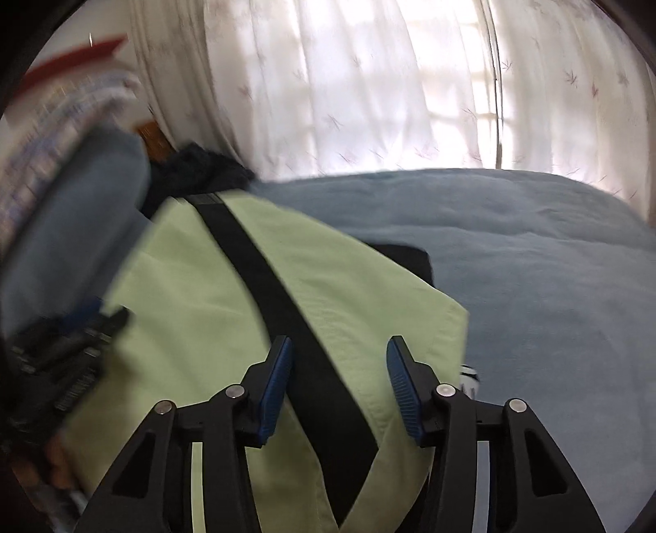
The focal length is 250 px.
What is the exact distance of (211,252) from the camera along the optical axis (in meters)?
0.162

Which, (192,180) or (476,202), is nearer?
(476,202)

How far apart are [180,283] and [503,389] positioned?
241 mm

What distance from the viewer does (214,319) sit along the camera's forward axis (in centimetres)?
13.5

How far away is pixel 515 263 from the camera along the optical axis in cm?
22.4

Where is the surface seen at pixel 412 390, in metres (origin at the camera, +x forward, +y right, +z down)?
(0.078, 0.028, 0.038)

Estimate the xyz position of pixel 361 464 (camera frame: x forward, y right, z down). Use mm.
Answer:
(88, 12, 80)

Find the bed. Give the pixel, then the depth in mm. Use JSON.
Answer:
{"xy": [533, 266], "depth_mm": 213}

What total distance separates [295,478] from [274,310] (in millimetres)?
89

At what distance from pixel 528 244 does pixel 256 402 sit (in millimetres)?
324

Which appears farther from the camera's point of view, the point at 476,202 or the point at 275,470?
the point at 476,202

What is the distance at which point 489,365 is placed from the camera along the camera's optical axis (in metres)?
0.158

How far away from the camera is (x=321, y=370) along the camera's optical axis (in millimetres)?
113

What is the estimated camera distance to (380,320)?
0.132 m

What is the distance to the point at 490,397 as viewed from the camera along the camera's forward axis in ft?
0.458

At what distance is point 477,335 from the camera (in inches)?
7.03

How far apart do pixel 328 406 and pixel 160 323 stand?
4.63 inches

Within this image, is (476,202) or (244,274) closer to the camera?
(244,274)
